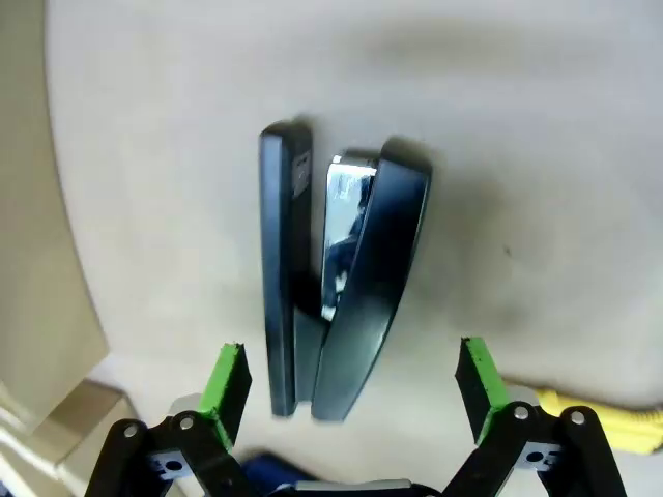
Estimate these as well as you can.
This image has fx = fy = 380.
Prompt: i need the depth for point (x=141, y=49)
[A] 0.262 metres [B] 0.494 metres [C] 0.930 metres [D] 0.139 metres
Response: D

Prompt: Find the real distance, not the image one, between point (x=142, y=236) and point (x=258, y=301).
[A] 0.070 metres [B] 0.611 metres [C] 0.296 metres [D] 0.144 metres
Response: A

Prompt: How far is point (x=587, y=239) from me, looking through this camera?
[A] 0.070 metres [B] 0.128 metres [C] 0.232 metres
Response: B

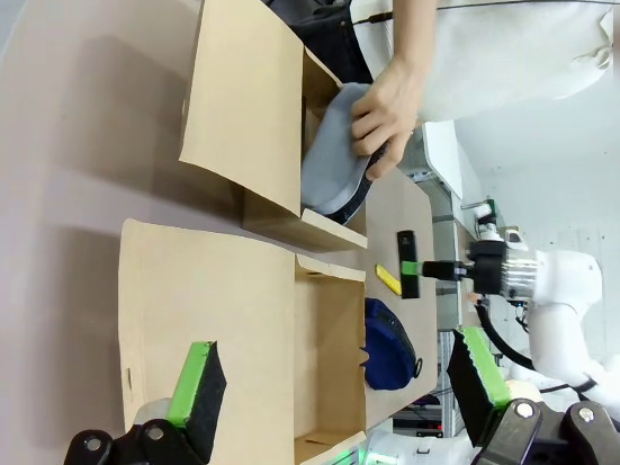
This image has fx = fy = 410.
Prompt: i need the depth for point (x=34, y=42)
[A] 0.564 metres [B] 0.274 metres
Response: B

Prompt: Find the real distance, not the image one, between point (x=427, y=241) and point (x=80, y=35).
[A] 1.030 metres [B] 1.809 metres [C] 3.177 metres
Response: A

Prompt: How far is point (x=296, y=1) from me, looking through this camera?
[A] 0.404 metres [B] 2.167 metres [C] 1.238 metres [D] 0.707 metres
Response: B

